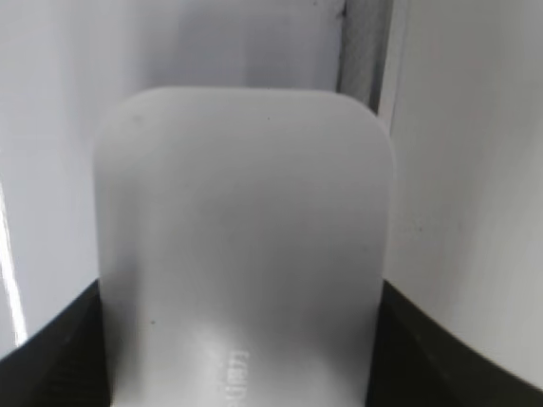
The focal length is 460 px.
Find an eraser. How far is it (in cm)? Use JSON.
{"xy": [242, 253], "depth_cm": 9.9}
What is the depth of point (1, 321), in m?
0.201
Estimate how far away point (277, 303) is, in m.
0.102
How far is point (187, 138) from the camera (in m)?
0.093
